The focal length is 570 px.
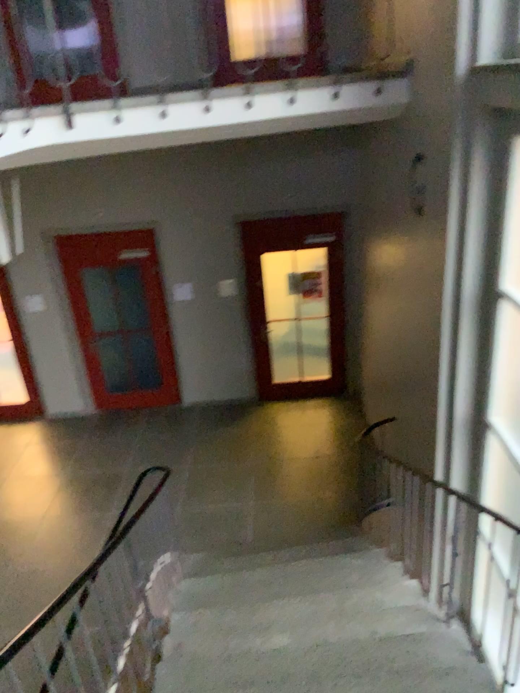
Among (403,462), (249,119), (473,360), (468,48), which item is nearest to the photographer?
(468,48)

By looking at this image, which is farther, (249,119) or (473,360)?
(249,119)

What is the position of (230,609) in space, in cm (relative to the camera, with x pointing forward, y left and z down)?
(366, 18, 173)

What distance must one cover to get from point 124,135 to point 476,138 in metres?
2.06

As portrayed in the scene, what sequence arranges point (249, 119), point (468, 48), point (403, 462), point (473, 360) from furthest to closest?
point (403, 462) > point (249, 119) > point (473, 360) > point (468, 48)

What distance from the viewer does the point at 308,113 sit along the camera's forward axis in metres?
3.90

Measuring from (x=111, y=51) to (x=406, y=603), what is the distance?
145 inches

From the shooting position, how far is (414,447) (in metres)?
4.37

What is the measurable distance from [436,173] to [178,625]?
10.3ft

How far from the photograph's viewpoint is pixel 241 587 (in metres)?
4.02

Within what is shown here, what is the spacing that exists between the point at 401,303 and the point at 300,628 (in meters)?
2.66

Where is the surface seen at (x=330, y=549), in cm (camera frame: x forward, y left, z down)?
(462, -58, 170)

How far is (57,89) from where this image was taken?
10.7ft

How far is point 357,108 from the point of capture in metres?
3.91

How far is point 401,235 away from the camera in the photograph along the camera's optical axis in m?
4.50

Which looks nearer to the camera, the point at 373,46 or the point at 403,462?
the point at 373,46

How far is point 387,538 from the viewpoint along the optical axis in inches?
175

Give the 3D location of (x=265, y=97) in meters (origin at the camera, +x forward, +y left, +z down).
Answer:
(3.82, -0.04, -1.61)

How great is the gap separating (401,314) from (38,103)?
123 inches

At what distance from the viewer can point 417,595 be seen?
354 cm

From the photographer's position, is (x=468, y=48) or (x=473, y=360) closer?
(x=468, y=48)

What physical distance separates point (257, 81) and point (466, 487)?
116 inches

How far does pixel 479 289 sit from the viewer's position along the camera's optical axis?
11.0 feet
